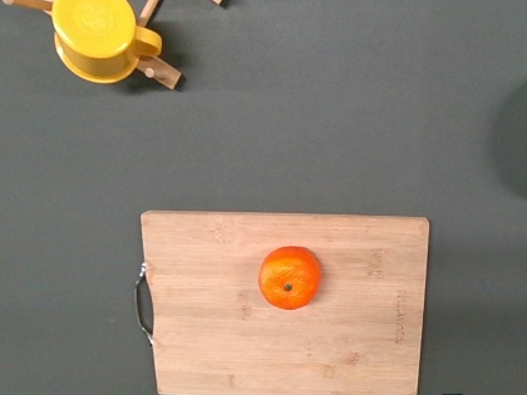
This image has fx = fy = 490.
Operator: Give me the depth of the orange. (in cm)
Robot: Approx. 51.2 centimeters.
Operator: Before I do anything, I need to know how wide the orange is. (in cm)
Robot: Approx. 6.6 centimeters.
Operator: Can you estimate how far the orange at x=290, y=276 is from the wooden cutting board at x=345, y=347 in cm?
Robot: Approx. 13.6 centimeters.
